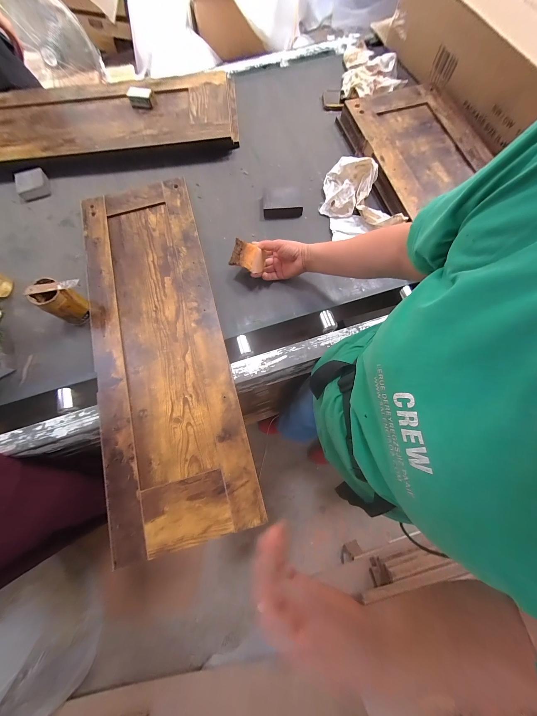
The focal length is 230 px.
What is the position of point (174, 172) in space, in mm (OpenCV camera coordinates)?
(-253, -501, 630)

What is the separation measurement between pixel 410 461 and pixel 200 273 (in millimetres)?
525

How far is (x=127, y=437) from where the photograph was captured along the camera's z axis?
45.0 centimetres

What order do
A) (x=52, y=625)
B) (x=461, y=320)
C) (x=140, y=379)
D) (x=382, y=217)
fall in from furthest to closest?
(x=52, y=625) → (x=382, y=217) → (x=140, y=379) → (x=461, y=320)

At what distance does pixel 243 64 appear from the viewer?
747 millimetres

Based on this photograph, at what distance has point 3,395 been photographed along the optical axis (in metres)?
0.477

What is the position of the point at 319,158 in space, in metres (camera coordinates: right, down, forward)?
(0.141, -0.552, 0.644)

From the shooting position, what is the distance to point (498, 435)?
153mm

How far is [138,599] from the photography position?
999mm

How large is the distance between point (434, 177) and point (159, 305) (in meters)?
0.715

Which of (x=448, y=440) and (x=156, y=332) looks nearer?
(x=448, y=440)

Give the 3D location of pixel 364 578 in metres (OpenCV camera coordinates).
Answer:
(0.370, 0.850, 0.897)

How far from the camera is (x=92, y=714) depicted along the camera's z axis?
0.777 m

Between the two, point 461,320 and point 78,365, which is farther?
point 78,365

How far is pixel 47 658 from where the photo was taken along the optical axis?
32.13 inches

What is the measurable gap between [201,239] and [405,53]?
32.59 inches

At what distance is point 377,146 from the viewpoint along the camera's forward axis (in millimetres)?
575

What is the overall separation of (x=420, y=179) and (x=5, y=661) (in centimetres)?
183.4

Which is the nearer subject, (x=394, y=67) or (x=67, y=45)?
(x=394, y=67)

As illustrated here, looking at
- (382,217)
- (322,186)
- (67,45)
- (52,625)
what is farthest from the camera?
(67,45)

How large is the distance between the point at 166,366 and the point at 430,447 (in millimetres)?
467

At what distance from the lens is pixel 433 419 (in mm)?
187

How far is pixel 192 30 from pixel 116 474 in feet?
9.558
